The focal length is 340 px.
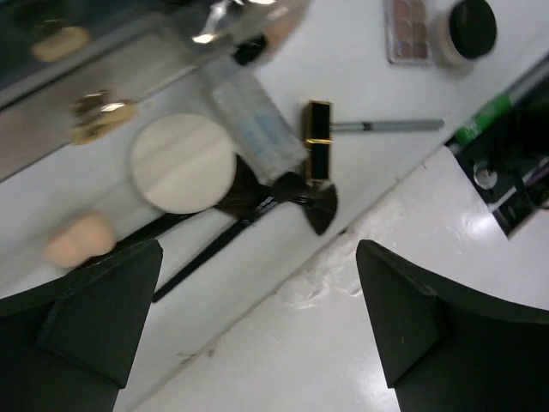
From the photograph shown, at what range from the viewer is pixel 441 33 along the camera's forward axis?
33.6 centimetres

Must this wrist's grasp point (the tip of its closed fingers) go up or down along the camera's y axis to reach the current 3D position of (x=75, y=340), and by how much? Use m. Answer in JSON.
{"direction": "down", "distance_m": 0.017}

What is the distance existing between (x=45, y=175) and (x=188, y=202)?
0.12 meters

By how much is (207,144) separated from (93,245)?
0.407 feet

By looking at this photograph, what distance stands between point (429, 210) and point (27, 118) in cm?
34.7

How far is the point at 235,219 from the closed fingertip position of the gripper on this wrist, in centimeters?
16.9

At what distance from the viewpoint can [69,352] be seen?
8.3cm

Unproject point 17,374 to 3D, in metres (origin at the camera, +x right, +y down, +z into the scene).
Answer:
(-0.052, 0.033, 0.067)

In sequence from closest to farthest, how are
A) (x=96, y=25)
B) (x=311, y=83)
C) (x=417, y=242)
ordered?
(x=96, y=25), (x=311, y=83), (x=417, y=242)

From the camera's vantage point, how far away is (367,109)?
0.34m

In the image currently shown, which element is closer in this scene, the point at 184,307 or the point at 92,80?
the point at 92,80

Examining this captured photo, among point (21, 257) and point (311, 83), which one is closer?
point (21, 257)

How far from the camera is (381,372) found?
1.134 feet

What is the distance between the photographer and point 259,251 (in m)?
0.32

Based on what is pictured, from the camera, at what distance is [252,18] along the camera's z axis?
0.22 metres

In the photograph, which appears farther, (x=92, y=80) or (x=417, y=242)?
(x=417, y=242)

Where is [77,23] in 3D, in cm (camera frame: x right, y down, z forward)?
(-15.3, -14.4, 25.6)

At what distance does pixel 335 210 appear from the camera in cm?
33.6

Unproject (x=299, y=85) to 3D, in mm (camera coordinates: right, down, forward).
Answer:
(23, -123, 328)

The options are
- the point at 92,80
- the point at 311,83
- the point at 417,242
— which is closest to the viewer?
the point at 92,80

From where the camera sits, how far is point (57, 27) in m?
0.25

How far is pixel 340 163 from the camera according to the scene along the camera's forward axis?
0.34 meters

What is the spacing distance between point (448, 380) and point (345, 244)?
0.860 ft

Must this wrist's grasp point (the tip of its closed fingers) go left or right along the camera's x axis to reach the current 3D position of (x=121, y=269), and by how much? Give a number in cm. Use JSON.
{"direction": "left", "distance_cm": 4.6}

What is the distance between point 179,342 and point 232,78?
24.8 cm

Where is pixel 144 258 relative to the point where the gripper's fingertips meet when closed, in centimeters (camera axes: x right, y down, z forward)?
(-4.6, 0.3, -1.8)

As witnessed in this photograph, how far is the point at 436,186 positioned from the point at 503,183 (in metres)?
0.09
